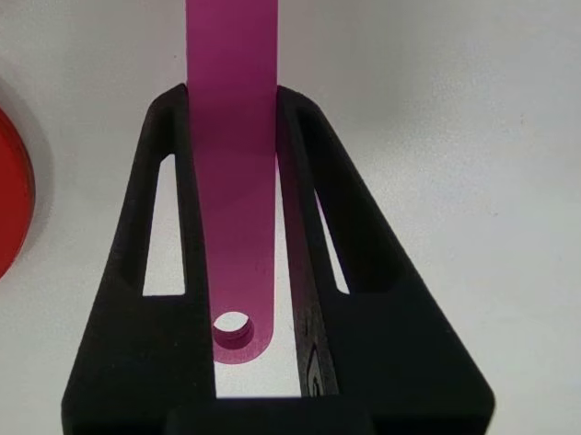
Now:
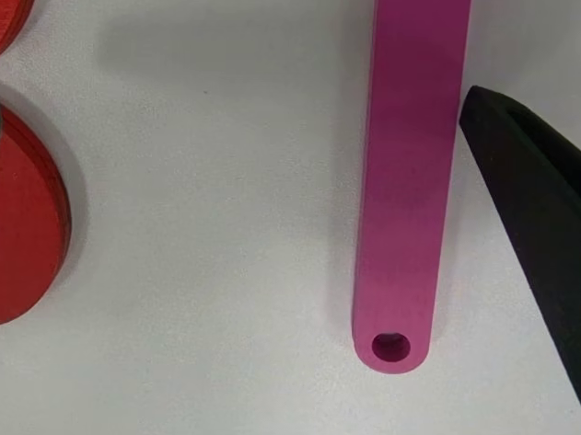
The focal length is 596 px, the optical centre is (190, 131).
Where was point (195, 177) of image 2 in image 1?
hidden
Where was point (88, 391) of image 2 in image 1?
[51, 365]
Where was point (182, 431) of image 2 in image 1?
hidden
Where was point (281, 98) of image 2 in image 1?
hidden
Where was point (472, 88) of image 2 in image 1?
moved
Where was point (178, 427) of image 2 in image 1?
hidden
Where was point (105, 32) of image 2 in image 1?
out of view
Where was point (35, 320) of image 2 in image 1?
out of view
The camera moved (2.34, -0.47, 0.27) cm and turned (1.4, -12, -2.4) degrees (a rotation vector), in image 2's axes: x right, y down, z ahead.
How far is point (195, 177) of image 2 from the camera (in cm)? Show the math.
Match in image 1: hidden, so can't triangulate
Depth ~ 14.7 cm
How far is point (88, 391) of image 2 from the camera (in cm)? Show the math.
Match in image 1: (51, 365)
Lens distortion: small
With the camera's turn undone = (51, 365) rotated by (-1.4, 12, 2.4) degrees = (168, 372)
Parallax in x = 168 - 88 = 80 px
Pixels from centre = 168 - 190 = -22 px
Depth = (focal length * move right - pixels from centre * move ahead) / parallax = (596 * 2.34 - (-22) * 0.27) / 80 = (1394.64 - (-5.94)) / 80 = 1400.58 / 80 = 17.5 cm
